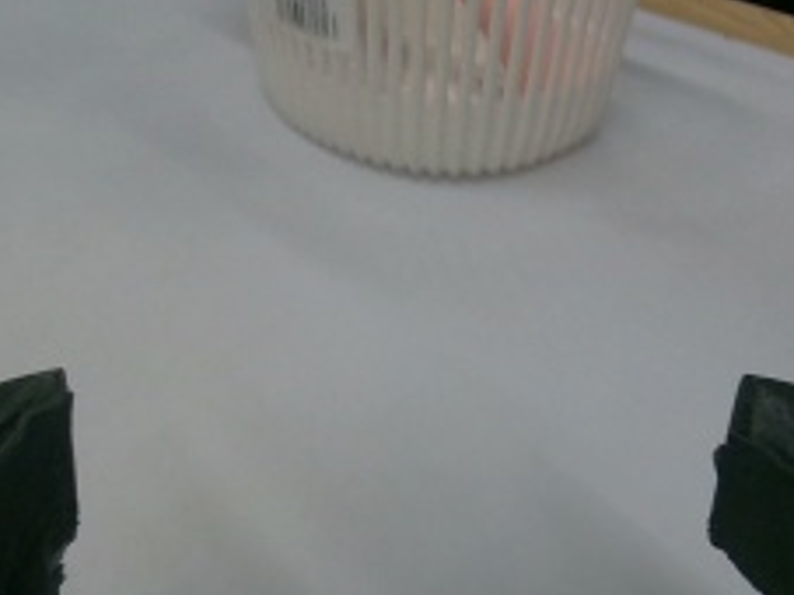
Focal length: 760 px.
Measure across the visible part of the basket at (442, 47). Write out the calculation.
Real size ~ 13.4 cm
Edges: (257, 64), (617, 64)
Size in the image = 617 - 257 = 360 px
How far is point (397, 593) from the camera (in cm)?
16.7
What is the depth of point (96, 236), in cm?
26.4
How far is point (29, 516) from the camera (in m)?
0.078
